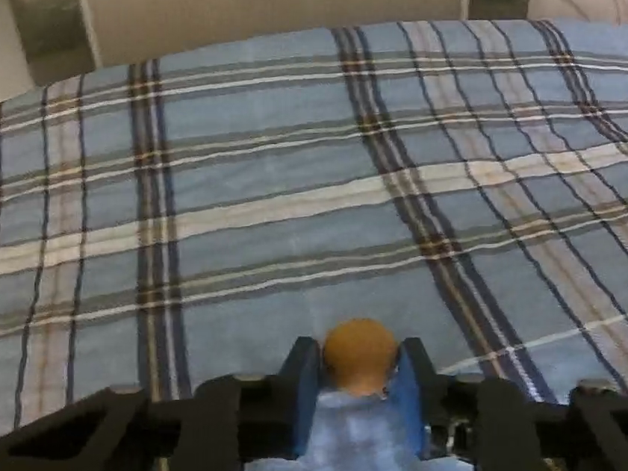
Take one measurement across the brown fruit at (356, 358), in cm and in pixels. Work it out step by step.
Actual size ≈ 2.0 cm
Opposite edges: (345, 390), (370, 319)
Apparent size = √((370 - 345)² + (390 - 319)²) = 75 px
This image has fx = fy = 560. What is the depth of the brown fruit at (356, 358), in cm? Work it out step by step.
Depth = focal length × actual size / apparent size = 560 × 2.0 / 75 = 14.9 cm
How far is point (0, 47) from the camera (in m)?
0.324
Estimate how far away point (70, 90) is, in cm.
24.7
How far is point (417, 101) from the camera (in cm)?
27.3
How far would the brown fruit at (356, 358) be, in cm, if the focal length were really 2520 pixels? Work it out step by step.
Depth = focal length × actual size / apparent size = 2520 × 2.0 / 75 = 67.2 cm
